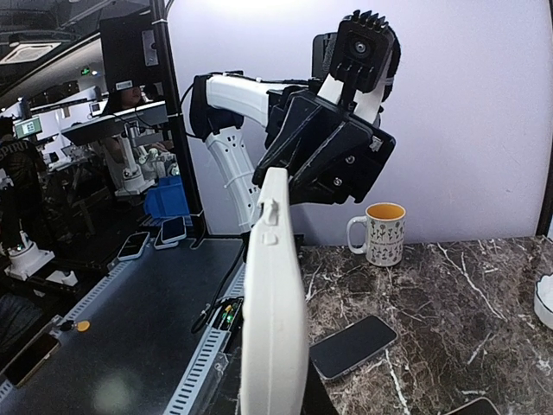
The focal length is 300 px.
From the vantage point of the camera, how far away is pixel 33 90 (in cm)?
374.8

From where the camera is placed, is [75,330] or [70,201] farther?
[70,201]

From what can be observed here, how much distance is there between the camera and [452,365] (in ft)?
1.14

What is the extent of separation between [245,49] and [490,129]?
0.61 meters

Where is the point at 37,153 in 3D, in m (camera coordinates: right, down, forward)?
(-2.417, -0.574, 2.411)

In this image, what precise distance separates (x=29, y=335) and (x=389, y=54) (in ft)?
2.67

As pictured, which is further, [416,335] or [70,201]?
[70,201]

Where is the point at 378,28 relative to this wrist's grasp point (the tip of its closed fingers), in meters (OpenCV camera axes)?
(0.068, -0.164, 0.059)

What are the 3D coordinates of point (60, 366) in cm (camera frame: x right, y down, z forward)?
(-40.5, 30.6, 41.9)

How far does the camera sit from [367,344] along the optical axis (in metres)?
0.42

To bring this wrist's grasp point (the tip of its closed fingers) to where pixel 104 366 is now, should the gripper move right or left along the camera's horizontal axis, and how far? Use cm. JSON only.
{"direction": "left", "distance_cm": 29.8}

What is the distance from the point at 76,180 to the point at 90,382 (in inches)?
135.64

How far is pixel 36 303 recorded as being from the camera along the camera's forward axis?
60.6cm

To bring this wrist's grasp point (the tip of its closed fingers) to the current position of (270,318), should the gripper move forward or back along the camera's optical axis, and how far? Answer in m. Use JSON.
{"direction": "back", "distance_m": 0.045}

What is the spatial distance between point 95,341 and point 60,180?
318.3cm

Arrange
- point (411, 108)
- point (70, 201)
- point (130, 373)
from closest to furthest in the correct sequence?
point (130, 373), point (411, 108), point (70, 201)

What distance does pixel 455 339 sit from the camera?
1.277ft

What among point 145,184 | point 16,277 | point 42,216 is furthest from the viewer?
point 42,216

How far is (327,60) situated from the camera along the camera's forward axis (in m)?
0.26

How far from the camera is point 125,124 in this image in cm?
84.0

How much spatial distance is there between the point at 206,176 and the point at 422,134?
1.836ft

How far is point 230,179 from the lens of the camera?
1.753 ft

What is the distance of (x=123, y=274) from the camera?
0.71m

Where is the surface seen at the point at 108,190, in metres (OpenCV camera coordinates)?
(-2.125, -0.235, 3.539)

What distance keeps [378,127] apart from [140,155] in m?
1.23

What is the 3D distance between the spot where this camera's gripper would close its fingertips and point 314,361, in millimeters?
368

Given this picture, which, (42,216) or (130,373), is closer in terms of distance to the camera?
(130,373)
